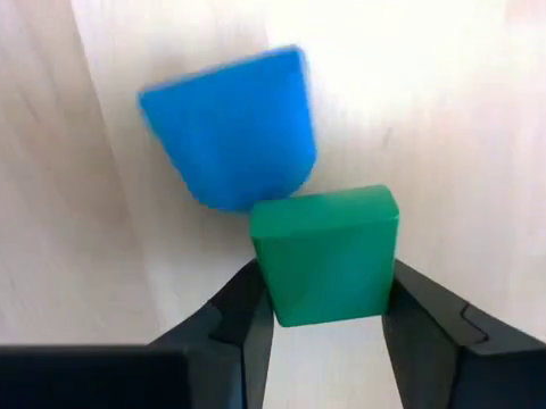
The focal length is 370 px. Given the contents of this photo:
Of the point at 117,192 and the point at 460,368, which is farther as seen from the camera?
the point at 117,192

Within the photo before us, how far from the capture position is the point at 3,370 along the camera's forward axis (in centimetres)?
3.8

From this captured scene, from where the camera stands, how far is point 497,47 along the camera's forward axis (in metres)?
0.100

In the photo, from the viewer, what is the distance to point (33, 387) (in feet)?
0.125

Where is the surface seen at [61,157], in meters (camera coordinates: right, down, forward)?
(-0.058, -0.013, 0.104)

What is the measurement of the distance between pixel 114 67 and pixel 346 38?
61 millimetres

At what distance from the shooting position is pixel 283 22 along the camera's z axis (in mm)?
96

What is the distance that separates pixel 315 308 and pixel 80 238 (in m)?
0.072

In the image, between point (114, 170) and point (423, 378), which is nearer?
point (423, 378)

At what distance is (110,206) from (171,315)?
40 millimetres

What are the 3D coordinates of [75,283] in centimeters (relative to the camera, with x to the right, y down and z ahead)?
(-6.0, 2.4, 11.5)

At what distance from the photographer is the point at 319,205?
0.080 metres

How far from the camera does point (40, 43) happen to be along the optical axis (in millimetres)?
95

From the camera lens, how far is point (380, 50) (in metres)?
0.099

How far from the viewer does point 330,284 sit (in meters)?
0.084

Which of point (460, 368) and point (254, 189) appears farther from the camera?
point (254, 189)

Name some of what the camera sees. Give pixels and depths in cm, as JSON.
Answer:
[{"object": "held green block", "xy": [323, 256], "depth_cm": 7.8}]

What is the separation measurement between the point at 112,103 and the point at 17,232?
0.156 ft
